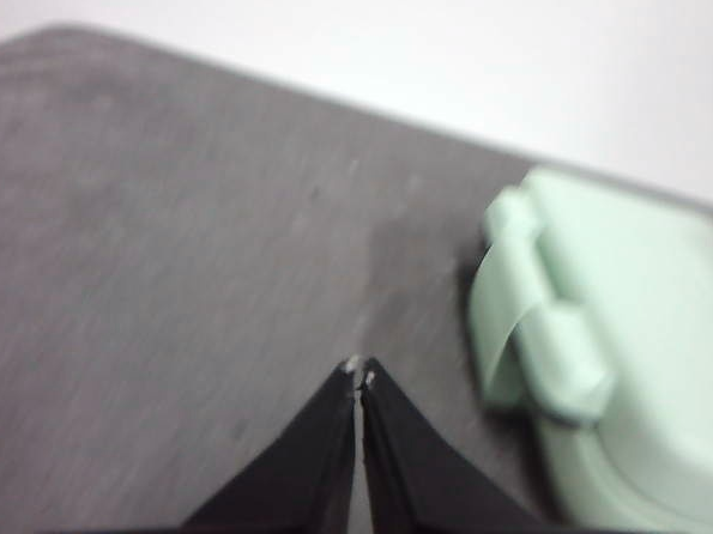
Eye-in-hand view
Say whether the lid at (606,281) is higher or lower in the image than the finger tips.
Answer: Higher
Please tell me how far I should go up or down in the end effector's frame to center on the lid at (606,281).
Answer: Down: 4.2 centimeters
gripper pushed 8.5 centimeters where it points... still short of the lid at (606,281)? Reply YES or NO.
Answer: YES
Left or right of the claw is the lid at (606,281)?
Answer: Right
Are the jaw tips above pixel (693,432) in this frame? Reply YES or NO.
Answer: YES
